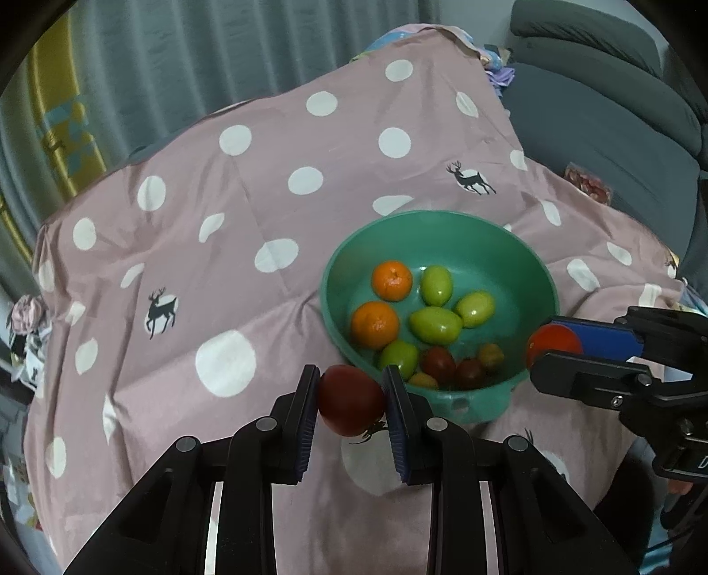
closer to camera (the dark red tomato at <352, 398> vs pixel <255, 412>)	the dark red tomato at <352, 398>
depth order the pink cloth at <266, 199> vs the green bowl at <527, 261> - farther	the pink cloth
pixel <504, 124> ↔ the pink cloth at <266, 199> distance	22.1 inches
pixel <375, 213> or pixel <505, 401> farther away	pixel <375, 213>
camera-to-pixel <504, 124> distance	18.2 inches
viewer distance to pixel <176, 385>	9.4 inches
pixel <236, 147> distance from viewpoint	17.6 inches
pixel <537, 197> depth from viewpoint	17.7 inches
